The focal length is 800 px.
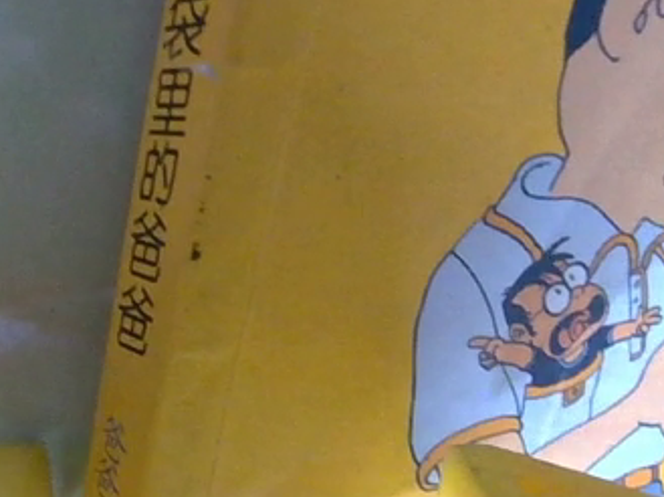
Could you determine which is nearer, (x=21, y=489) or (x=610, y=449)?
(x=21, y=489)

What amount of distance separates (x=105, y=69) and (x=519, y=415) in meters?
0.066

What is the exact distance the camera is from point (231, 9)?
0.220 ft

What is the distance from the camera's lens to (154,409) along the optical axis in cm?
7.9

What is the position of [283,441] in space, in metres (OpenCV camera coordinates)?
(-0.005, 0.021, 0.088)

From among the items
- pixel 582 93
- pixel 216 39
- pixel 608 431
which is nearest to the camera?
pixel 216 39

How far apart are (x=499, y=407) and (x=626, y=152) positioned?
0.034m

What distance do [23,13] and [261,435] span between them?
0.050 m

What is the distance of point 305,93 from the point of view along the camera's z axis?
73 mm

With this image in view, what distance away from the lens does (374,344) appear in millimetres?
89

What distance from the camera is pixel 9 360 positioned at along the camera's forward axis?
84 millimetres

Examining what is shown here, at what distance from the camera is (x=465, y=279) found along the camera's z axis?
92 millimetres

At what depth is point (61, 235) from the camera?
0.266ft

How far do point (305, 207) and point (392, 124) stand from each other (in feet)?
0.039

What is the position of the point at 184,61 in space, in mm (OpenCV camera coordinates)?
(-13, -17, 71)

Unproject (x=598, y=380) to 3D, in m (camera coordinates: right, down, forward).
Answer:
(0.034, 0.017, 0.109)

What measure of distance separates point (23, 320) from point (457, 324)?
48 mm

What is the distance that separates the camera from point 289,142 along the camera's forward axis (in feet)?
0.244

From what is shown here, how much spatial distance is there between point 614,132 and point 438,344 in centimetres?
3.1

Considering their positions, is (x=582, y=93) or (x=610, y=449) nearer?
(x=582, y=93)

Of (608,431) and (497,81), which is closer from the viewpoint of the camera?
(497,81)

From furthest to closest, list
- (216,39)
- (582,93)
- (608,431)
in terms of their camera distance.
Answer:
(608,431)
(582,93)
(216,39)

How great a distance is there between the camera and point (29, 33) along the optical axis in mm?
72
